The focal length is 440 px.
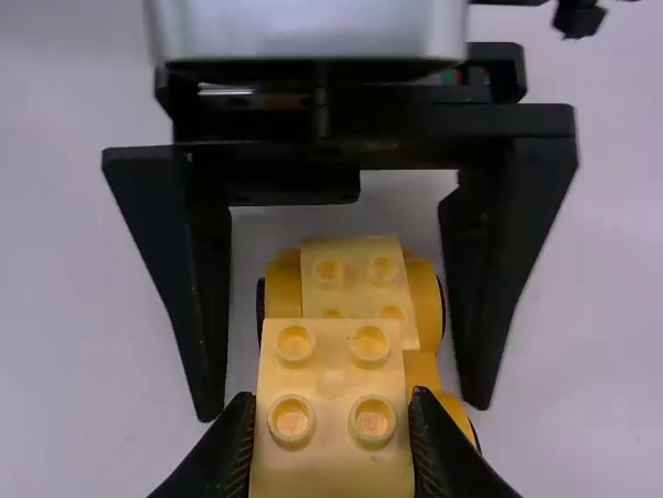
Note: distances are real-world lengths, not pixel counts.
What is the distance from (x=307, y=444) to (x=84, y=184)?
18.0cm

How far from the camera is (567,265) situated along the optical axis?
18.4 cm

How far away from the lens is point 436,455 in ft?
0.224

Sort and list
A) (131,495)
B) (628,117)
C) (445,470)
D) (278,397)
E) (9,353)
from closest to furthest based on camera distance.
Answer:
(445,470) < (278,397) < (131,495) < (9,353) < (628,117)

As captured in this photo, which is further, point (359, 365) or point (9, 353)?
point (9, 353)

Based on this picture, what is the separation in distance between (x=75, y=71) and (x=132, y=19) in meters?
0.059

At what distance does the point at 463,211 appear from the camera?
0.145 metres

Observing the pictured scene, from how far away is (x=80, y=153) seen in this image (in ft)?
0.686

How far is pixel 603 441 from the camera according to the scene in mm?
144

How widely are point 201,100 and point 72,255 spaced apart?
10.0 centimetres

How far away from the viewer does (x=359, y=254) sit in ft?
0.426

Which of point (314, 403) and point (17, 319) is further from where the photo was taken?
point (17, 319)

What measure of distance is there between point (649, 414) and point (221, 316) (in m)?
0.151

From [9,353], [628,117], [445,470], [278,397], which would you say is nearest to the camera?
[445,470]

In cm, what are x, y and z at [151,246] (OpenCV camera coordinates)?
(-4.8, -0.1, 11.4)

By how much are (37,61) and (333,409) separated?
27.1 centimetres

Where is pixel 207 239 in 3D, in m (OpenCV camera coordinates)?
(-0.037, -0.003, 0.131)

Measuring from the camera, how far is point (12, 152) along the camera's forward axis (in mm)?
207

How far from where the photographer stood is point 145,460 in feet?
0.442

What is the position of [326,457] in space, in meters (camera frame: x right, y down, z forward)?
(-0.001, 0.042, 0.086)

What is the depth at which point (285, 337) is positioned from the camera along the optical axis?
0.334ft

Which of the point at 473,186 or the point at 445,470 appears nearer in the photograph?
the point at 445,470

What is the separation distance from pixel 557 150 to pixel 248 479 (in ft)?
0.353
